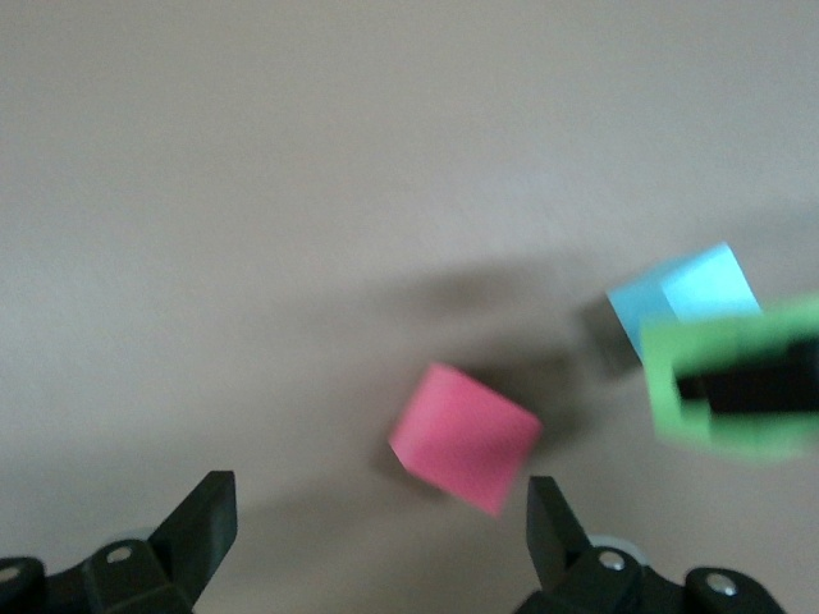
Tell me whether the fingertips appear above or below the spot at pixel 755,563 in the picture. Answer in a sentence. In the picture, the fingertips are above the spot at pixel 755,563.
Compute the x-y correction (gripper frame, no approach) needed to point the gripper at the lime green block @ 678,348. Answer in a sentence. The end effector points straight at the lime green block @ 678,348 after shifting 13.7 cm to the right and 3.9 cm up.
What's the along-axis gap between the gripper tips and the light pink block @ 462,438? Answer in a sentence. Looking down the gripper's axis, the fingertips are behind the light pink block @ 462,438 by 11.2 cm.
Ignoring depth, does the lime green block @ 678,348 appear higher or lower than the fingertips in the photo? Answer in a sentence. In the photo, the lime green block @ 678,348 appears higher than the fingertips.
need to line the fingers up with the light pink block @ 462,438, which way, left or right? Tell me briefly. The light pink block @ 462,438 lies to the gripper's right.
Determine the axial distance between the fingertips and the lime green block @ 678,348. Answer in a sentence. The approach-axis offset between the TCP and the lime green block @ 678,348 is 7.5 cm.
